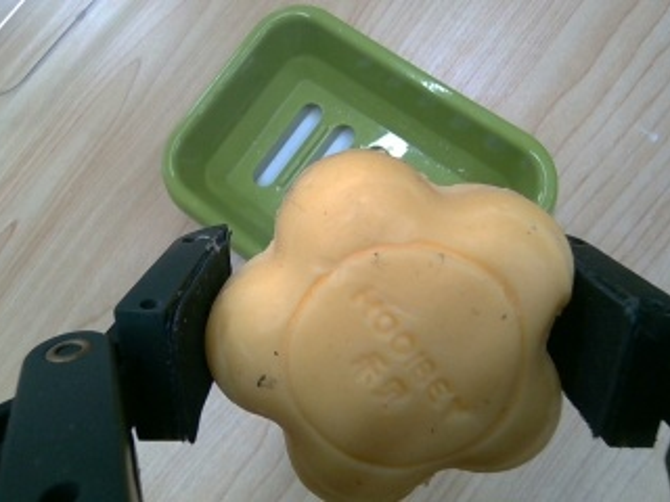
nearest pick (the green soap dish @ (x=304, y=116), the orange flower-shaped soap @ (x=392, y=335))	the orange flower-shaped soap
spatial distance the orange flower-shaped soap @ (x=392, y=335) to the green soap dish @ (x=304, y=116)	0.146 m
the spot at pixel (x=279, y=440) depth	0.183 m
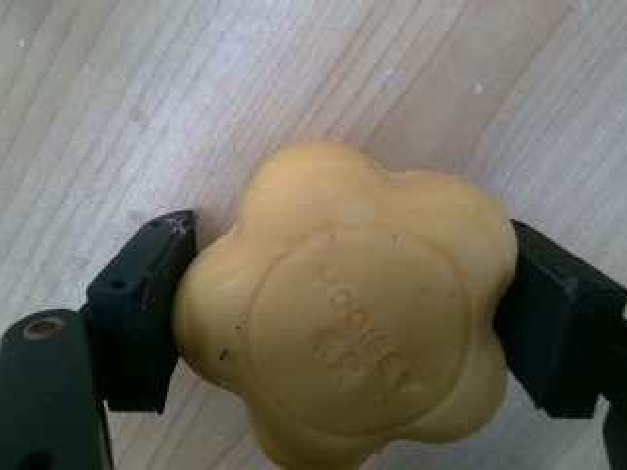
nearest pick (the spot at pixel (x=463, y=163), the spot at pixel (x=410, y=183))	the spot at pixel (x=410, y=183)
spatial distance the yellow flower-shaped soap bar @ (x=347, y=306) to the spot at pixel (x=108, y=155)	0.069 m
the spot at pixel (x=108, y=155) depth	0.097 m
